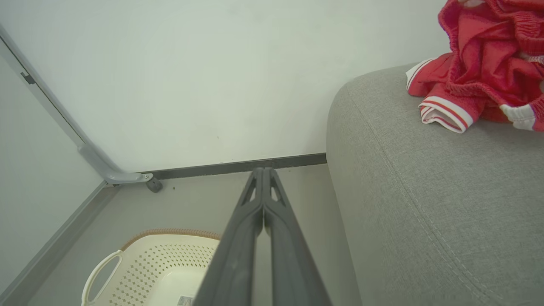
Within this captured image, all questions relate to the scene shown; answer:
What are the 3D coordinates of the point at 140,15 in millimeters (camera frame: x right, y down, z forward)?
(-332, -383, 499)

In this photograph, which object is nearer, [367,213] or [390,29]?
[367,213]

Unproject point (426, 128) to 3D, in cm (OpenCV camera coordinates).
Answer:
(20.5, -5.4, 27.6)

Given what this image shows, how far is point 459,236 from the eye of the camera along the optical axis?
186mm

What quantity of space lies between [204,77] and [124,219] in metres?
0.59

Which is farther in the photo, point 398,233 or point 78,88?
point 78,88

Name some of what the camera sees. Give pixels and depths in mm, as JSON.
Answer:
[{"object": "clothing", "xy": [489, 63], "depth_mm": 211}, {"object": "basket", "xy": [161, 263], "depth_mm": 540}, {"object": "seat", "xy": [425, 204], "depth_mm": 217}]

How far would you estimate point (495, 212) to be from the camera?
18.2 centimetres

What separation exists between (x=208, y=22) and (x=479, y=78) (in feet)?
1.79

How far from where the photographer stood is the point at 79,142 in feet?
2.45

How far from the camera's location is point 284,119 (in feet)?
2.17

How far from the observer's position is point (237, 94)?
0.62 meters

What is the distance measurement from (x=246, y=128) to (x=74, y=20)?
54.1 cm

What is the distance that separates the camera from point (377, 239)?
26.3 cm

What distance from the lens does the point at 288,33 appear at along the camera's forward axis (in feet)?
1.66

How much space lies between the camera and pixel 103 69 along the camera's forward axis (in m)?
0.60

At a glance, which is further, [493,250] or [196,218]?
[196,218]

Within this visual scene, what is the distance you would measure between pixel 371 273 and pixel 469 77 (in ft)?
0.90
